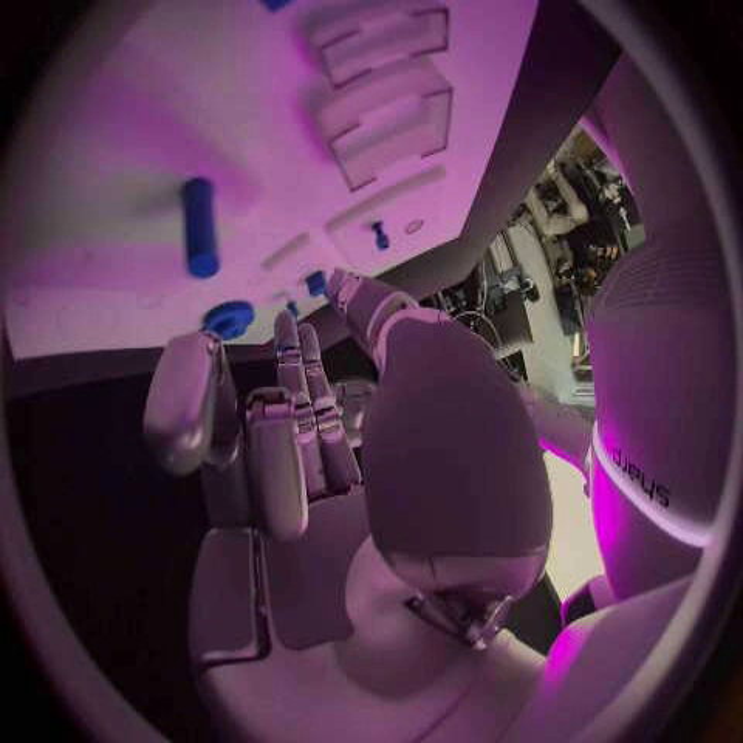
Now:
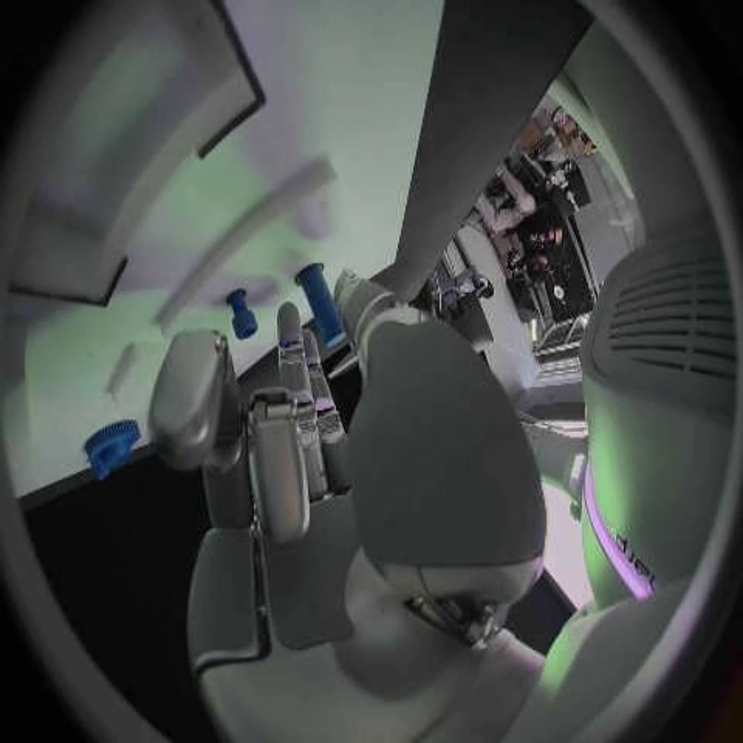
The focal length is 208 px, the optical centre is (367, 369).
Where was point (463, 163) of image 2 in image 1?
[513, 174]
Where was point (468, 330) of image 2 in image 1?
[507, 328]
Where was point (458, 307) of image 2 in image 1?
[503, 302]
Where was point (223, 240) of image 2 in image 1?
[390, 189]
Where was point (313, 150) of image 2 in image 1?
[441, 160]
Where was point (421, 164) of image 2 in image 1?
[487, 174]
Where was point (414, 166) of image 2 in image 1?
[483, 174]
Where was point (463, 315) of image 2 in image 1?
[506, 311]
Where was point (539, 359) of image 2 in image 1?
[577, 376]
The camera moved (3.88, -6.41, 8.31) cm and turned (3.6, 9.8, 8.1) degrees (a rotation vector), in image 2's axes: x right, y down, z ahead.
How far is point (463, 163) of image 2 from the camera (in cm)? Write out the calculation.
Match in image 1: (513, 174)
Lens distortion: too large to triangulate
Estimated depth: about 12.0 cm
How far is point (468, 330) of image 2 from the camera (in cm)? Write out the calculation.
Match in image 1: (507, 328)
Lens distortion: too large to triangulate
Estimated depth: about 144.5 cm
